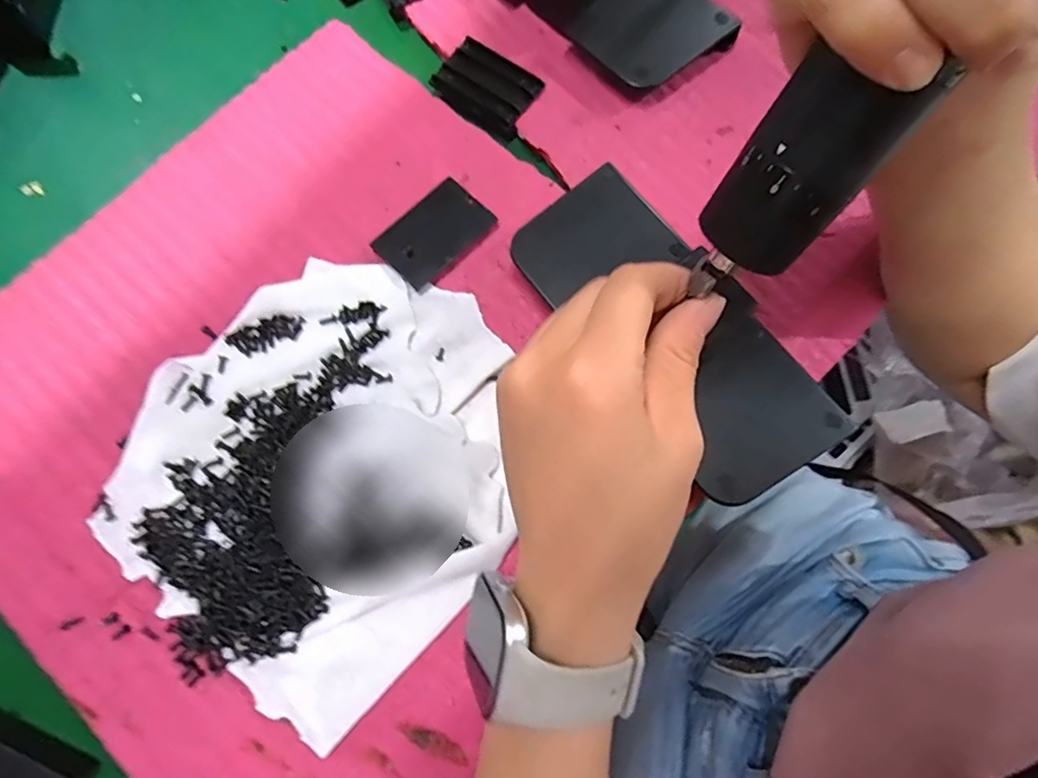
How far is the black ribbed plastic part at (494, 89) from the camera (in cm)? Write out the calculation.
Opposite edges: (442, 63), (524, 112)
True size ≈ 5.2 cm
Apparent size = √((524 - 442)² + (112 - 63)²) = 96 px
Focal length ≈ 570 px
Distance = focal length · true size / apparent size = 570 · 5.2 / 96 = 30.9 cm
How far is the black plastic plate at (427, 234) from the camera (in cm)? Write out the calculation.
Opposite edges: (394, 270), (476, 199)
True size ≈ 5.5 cm
Apparent size = √((476 - 394)² + (270 - 199)²) = 108 px
Distance = focal length · true size / apparent size = 570 · 5.5 / 108 = 29.0 cm
